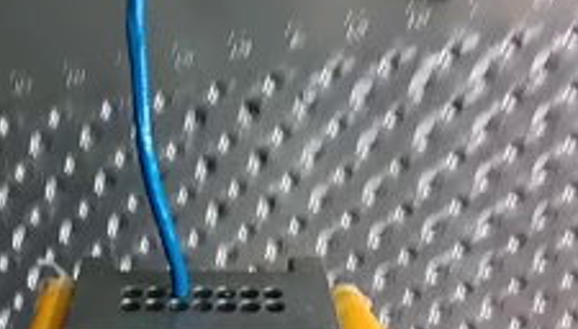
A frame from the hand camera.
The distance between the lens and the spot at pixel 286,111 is 27.9 centimeters.
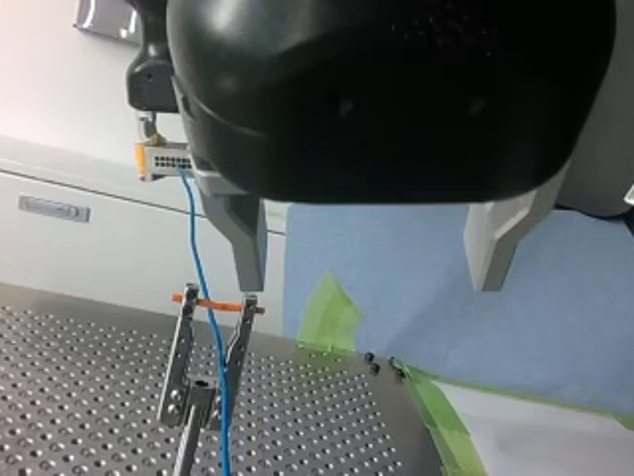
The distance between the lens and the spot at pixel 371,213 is 113.9 centimeters.
